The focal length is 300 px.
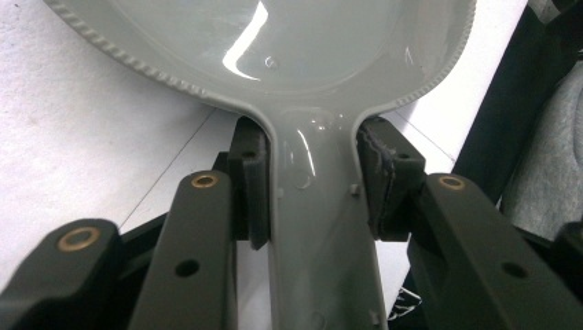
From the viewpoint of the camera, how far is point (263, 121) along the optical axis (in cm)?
9.2

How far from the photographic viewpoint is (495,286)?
48 millimetres

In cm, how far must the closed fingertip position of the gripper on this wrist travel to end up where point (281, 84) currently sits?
2.7

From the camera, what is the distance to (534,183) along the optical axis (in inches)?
9.22

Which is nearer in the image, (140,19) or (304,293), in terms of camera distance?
(304,293)

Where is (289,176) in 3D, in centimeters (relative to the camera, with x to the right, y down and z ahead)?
(-0.1, 0.3, 9.1)

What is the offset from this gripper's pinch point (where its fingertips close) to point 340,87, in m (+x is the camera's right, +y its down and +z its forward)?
(0.014, -0.026, 0.008)

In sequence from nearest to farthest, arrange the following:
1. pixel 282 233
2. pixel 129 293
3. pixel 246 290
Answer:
pixel 129 293 → pixel 282 233 → pixel 246 290

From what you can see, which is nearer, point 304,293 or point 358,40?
point 304,293

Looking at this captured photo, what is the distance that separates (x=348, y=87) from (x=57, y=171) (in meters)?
0.10

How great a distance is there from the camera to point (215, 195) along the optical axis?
0.235 feet

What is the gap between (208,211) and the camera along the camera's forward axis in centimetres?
6.6

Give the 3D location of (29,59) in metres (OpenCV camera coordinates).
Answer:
(-0.087, -0.035, 0.099)

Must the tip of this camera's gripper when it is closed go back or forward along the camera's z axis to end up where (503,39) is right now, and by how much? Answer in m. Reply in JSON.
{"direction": "forward", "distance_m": 0.068}

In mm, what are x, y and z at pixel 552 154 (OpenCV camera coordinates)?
(204, -8, 232)

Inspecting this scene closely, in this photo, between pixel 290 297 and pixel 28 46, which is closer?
pixel 290 297

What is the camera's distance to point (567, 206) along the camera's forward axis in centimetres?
21.7

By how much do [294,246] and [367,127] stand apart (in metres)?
0.04

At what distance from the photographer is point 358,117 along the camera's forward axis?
99mm

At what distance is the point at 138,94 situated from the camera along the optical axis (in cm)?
10.8

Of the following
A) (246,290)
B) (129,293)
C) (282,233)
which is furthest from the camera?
(246,290)

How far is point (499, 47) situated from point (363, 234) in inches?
6.32

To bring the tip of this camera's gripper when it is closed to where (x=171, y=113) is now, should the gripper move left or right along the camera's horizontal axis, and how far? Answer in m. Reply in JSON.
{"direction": "left", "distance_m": 0.049}

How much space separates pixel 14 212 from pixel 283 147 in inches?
3.33

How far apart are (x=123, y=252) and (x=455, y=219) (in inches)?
2.82

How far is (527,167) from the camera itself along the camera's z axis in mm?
243
